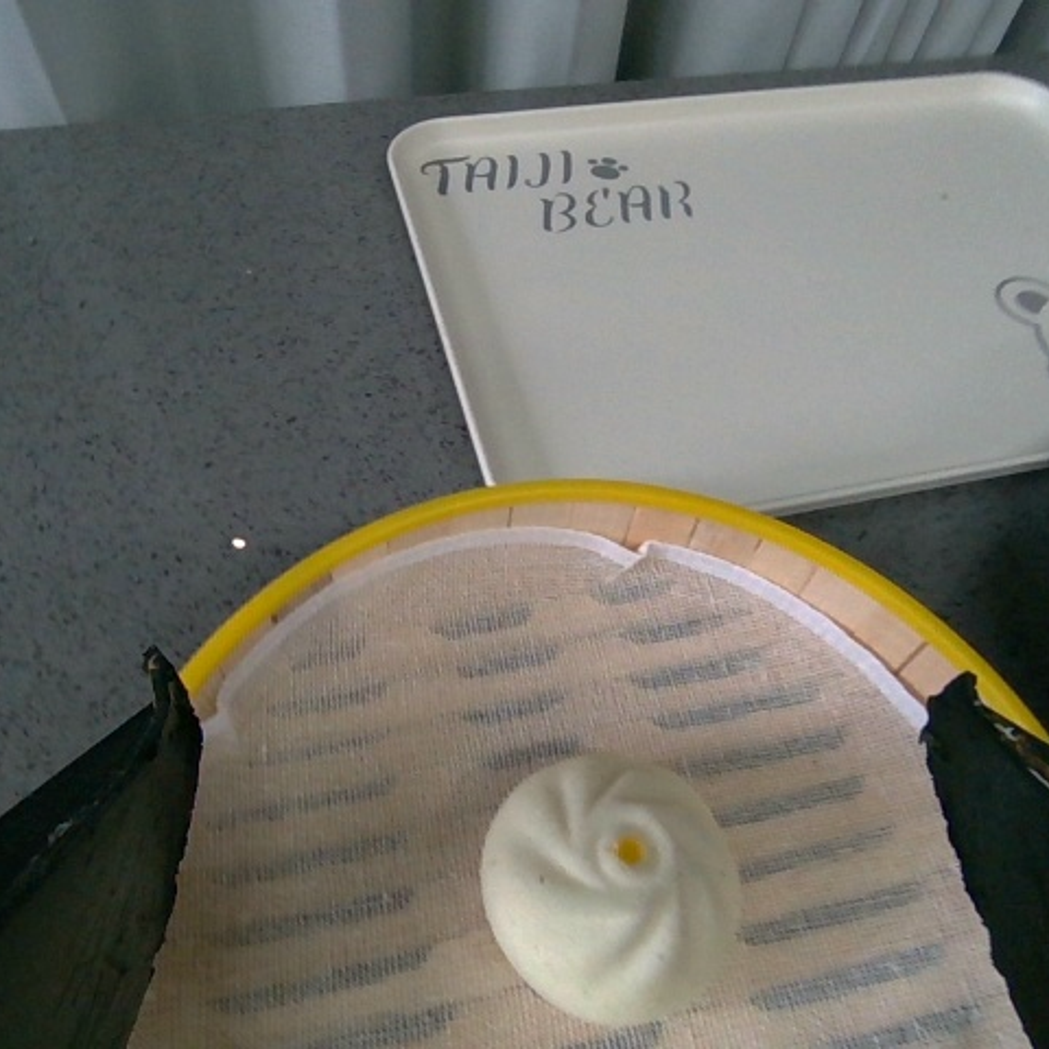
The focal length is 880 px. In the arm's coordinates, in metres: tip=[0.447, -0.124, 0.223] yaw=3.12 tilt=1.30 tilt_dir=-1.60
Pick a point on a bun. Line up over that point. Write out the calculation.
Bun: at (610, 886)
Going straight down, the gripper lands at: (493, 1026)
Offset right in the picture ≈ 0.022 m
Offset up in the picture ≈ 0.016 m
Picture right, in the arm's axes = (cos(yaw), sin(yaw)) = (cos(3.12), sin(3.12)) = (-1.000, 0.022)
Picture up, in the arm's axes = (-sin(yaw), cos(yaw)) = (-0.022, -1.000)
Move = offset right * picture right + offset up * picture up = 0.022 * (-1.000, 0.022) + 0.016 * (-0.022, -1.000) = (-0.022, -0.016) m
New position = tip + move = (0.447, -0.124) + (-0.022, -0.016) = (0.425, -0.140) m
Distance to move = sqrt((-0.022)^2 + (-0.016)^2) = 0.027 m
Already lined up (within 0.02 m)? 0.027 >= 0.02, so no
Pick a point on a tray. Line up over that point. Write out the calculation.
Tray: at (763, 287)
Going straight down, the gripper lands at: (493, 1026)
Offset right in the picture ≈ 0.125 m
Offset up in the picture ≈ 0.302 m
Picture right, in the arm's axes = (cos(yaw), sin(yaw)) = (cos(3.12), sin(3.12)) = (-1.000, 0.022)
Picture up, in the arm's axes = (-sin(yaw), cos(yaw)) = (-0.022, -1.000)
Move = offset right * picture right + offset up * picture up = 0.125 * (-1.000, 0.022) + 0.302 * (-0.022, -1.000) = (-0.132, -0.299) m
New position = tip + move = (0.447, -0.124) + (-0.132, -0.299) = (0.315, -0.423) m
Distance to move = sqrt((-0.132)^2 + (-0.299)^2) = 0.327 m
Already lined up (within 0.02 m)? 0.327 >= 0.02, so no
